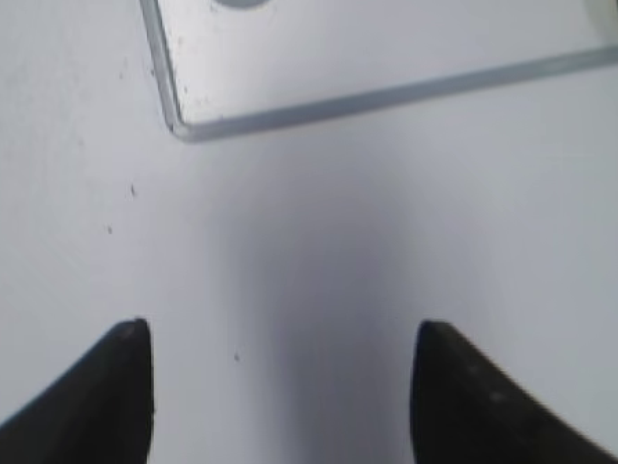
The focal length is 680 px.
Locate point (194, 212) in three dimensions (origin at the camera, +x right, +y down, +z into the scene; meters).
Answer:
(-0.055, -0.009, 0.323)

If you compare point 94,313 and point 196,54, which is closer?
point 196,54

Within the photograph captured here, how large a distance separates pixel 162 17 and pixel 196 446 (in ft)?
0.684

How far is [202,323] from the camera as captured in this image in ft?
1.092

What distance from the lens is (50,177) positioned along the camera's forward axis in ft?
1.037

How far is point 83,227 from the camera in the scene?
321 millimetres

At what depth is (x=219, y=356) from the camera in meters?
0.336

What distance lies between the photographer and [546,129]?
0.324 meters

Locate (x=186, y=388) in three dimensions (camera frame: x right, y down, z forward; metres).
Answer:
(-0.061, 0.077, 0.338)

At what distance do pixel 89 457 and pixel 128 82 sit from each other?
25.2 cm

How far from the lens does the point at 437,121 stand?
321 mm

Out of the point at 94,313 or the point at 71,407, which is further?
the point at 94,313

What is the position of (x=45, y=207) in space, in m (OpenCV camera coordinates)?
(-0.126, -0.012, 0.318)

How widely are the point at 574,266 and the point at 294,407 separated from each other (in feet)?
0.497

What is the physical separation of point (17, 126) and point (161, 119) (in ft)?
0.222

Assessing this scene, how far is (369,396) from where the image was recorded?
1.128 ft

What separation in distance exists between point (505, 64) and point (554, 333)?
0.432 ft

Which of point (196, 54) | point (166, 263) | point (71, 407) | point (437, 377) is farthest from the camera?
point (166, 263)

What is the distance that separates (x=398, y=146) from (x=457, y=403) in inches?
9.17

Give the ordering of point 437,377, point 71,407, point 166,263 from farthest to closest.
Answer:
point 166,263 → point 437,377 → point 71,407

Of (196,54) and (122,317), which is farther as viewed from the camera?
(122,317)

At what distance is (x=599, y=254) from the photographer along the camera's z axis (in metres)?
0.336

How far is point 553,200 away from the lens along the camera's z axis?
0.330 m
